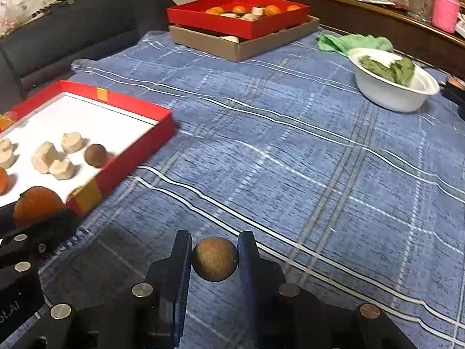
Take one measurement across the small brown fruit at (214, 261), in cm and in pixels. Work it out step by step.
Physical span ≈ 2.0 cm
Endpoints: (214, 236), (214, 282)
Span in pixels = 282 - 236 = 46 px
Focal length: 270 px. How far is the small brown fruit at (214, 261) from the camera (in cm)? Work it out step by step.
Depth = focal length · physical span / span in pixels = 270 · 2.0 / 46 = 11.7 cm
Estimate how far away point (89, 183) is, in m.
0.22
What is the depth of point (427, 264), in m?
0.16
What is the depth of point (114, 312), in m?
0.07
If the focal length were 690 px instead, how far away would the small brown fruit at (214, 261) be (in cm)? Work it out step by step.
Depth = focal length · physical span / span in pixels = 690 · 2.0 / 46 = 30.0 cm
